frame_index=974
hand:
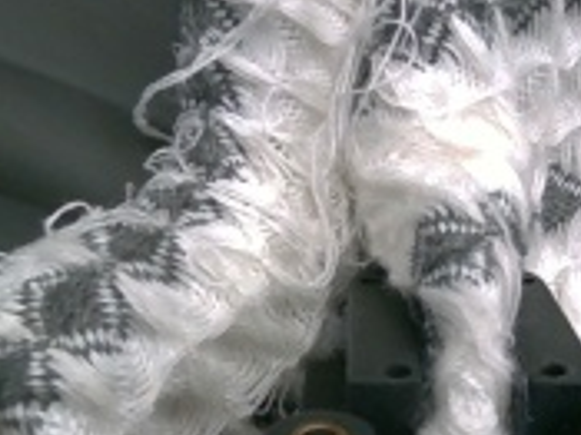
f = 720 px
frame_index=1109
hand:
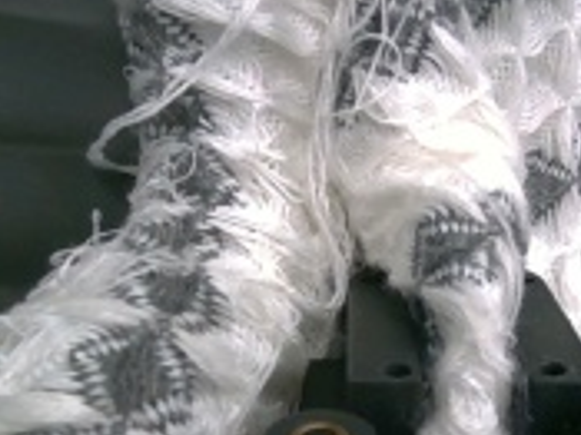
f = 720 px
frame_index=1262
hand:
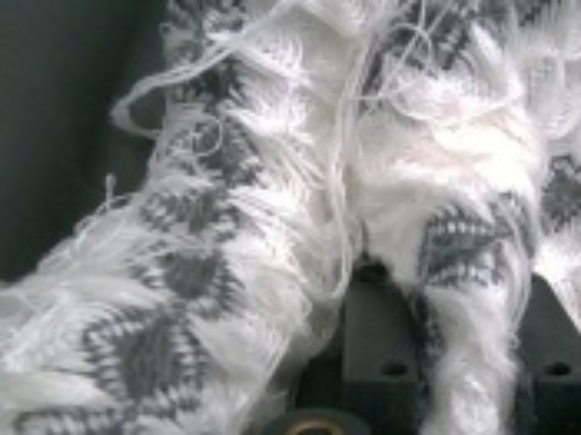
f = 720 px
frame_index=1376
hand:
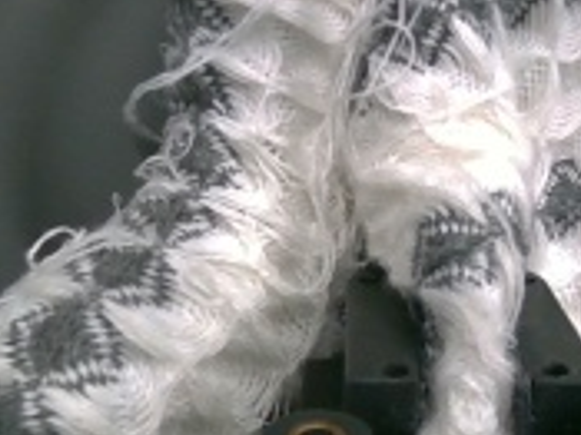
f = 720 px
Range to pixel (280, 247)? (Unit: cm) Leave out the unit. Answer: 9.4
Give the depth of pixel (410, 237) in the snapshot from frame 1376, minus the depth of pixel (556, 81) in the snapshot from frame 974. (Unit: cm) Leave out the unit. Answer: -2.3
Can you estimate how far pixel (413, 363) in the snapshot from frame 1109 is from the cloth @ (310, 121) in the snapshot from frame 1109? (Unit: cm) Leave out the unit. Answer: 3.7
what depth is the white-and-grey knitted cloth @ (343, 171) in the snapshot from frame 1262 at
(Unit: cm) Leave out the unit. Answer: 9.8
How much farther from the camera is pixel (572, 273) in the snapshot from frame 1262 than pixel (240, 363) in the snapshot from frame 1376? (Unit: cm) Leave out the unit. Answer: 2.8
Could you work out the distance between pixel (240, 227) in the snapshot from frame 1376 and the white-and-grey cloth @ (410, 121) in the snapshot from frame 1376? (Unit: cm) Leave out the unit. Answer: 2.5
